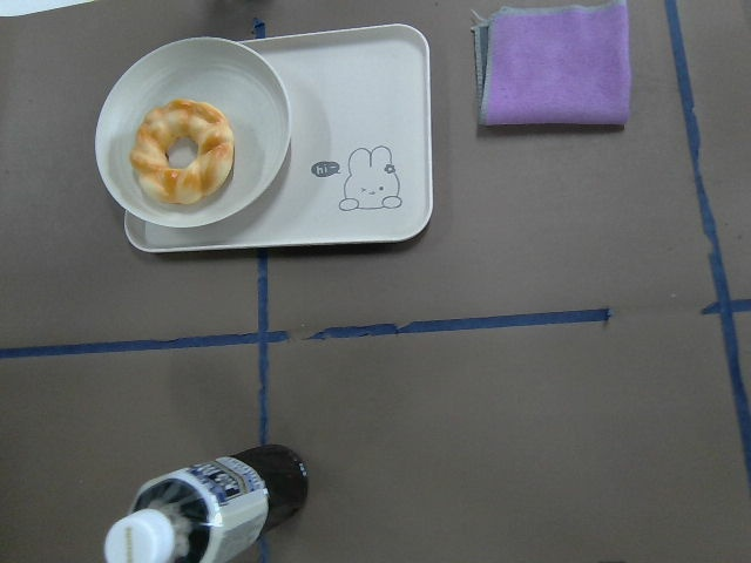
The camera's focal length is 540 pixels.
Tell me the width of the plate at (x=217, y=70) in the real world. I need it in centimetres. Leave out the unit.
19.6
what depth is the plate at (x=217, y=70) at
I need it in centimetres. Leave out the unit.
55.7
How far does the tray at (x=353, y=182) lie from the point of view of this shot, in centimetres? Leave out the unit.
51.9
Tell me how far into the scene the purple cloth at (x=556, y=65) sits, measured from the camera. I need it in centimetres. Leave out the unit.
49.2
